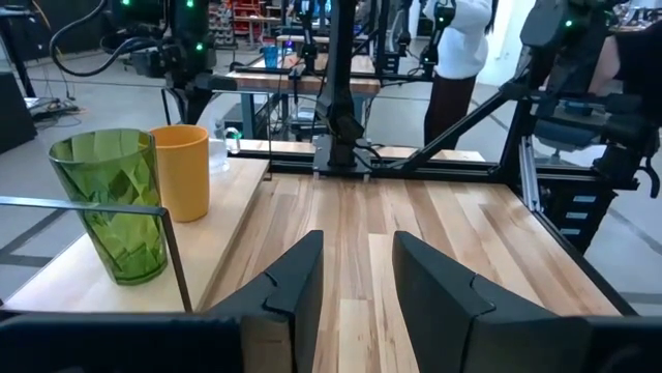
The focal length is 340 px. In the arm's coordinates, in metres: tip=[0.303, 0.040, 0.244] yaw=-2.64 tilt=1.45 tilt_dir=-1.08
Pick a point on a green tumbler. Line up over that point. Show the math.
Green tumbler: pixel (127, 237)
Spot straight below the gripper: below the image
Offset right in the image ≈ -0.220 m
Offset up in the image ≈ 0.197 m
Image right, in the arm's axes = (cos(yaw), sin(yaw)) = (cos(-2.64), sin(-2.64)) = (-0.877, -0.481)
Image up, in the arm's axes = (-sin(yaw), cos(yaw)) = (0.481, -0.877)
Move = offset right × image right + offset up × image up = -0.220 × (-0.877, -0.481) + 0.197 × (0.481, -0.877) = (0.288, -0.067) m
Target = tip + move = (0.303, 0.040) + (0.288, -0.067) = (0.591, -0.027) m
Distance to move = √(0.288² + (-0.067)²) = 0.296 m
Lined up already (within 0.02 m)? 0.296 ≥ 0.02, so no
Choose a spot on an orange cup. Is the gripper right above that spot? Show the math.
Orange cup: pixel (182, 196)
Spot straight below the gripper: below the image
Offset right in the image ≈ -0.211 m
Offset up in the image ≈ 0.314 m
Image right, in the arm's axes = (cos(yaw), sin(yaw)) = (cos(-2.64), sin(-2.64)) = (-0.877, -0.481)
Image up, in the arm's axes = (-sin(yaw), cos(yaw)) = (0.481, -0.877)
Move = offset right × image right + offset up × image up = -0.211 × (-0.877, -0.481) + 0.314 × (0.481, -0.877) = (0.336, -0.174) m
Target = tip + move = (0.303, 0.040) + (0.336, -0.174) = (0.639, -0.134) m
Distance to move = √(0.336² + (-0.174)²) = 0.378 m
Lined up (within 0.02 m)? 0.378 ≥ 0.02, so no
